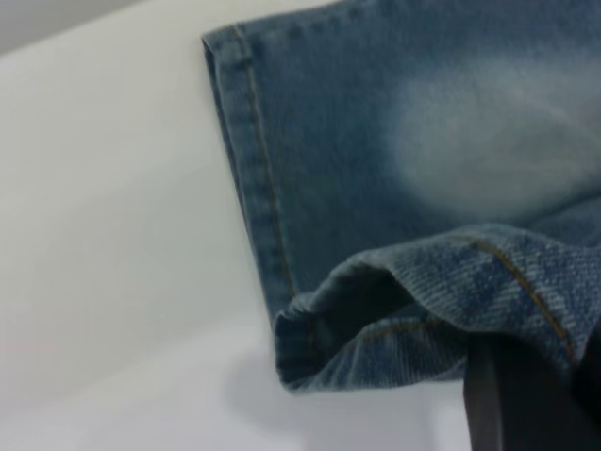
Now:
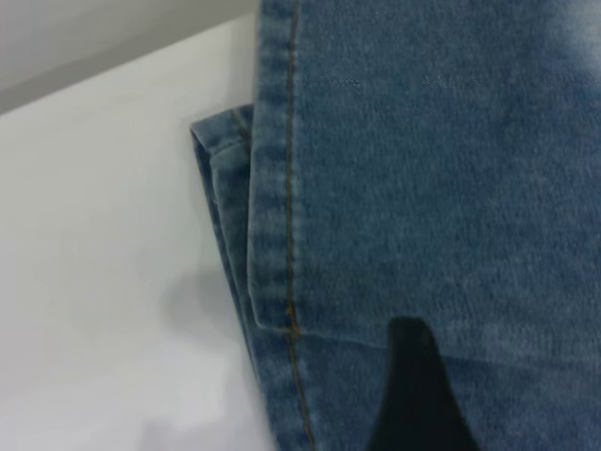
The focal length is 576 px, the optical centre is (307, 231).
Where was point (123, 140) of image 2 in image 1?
[172, 53]
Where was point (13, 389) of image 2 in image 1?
[86, 214]
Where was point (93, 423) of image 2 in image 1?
[141, 238]
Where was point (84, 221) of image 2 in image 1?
[141, 106]
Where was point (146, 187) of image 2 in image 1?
[187, 84]
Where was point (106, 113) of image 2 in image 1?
[161, 35]
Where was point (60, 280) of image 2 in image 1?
[123, 145]
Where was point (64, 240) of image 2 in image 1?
[127, 118]
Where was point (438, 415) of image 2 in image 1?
on the gripper
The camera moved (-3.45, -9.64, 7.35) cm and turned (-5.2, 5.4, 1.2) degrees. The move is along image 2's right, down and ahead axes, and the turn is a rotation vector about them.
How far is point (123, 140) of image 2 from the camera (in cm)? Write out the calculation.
Match in image 1: (172, 53)
Lens distortion: small
Without the rotation = (172, 53) rotated by (5.2, -5.4, -1.2) degrees = (103, -8)
Shift in y = -8 - 140 = -148 px
Pixels from centre = -8 - 231 = -239 px
Depth = (focal length * move down - pixels from centre * move ahead) / shift = (576 * (-9.64) - (-239) * 7.35) / (-148) = (-5552.64 - (-1756.65)) / (-148) = -3795.99 / (-148) = 25.6 cm
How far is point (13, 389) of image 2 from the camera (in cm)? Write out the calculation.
Match in image 1: (86, 214)
Lens distortion: small
Without the rotation = (86, 214) rotated by (5.2, -5.4, -1.2) degrees = (19, 165)
Shift in y = 165 - 389 = -224 px
Pixels from centre = 165 - 231 = -66 px
Depth = (focal length * move down - pixels from centre * move ahead) / shift = (576 * (-9.64) - (-66) * 7.35) / (-224) = (-5552.64 - (-485.1)) / (-224) = -5067.54 / (-224) = 22.6 cm
